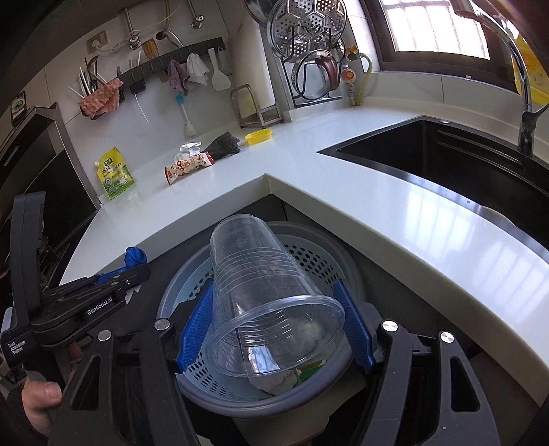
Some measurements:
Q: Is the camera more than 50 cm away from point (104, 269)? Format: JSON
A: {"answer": false}
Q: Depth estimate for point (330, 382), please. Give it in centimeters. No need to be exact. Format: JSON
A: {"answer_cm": 14}
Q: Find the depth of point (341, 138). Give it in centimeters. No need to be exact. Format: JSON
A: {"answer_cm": 37}
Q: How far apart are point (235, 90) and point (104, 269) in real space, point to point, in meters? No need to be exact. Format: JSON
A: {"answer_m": 0.72}
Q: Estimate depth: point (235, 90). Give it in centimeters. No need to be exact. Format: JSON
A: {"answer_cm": 64}
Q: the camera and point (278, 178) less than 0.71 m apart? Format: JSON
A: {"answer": true}
